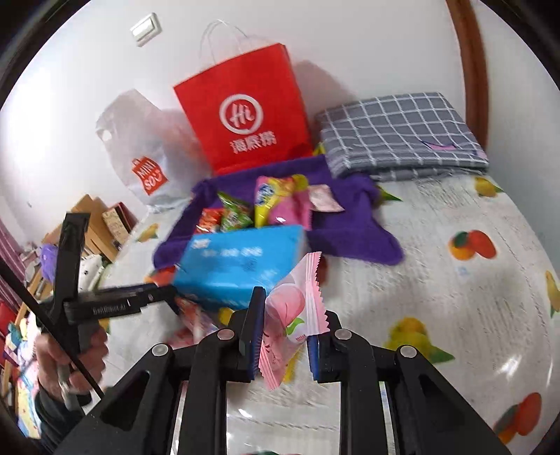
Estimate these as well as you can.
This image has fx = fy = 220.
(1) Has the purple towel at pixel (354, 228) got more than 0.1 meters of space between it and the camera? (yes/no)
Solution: yes
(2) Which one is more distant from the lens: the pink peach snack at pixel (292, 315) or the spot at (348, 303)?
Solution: spot at (348, 303)
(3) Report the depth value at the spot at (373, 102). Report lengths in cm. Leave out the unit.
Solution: 39.2
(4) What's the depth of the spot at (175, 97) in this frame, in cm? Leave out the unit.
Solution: 43.7
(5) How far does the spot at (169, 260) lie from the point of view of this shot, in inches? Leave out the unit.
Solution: 13.4
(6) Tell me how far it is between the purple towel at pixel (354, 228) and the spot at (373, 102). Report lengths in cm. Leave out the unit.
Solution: 35.8
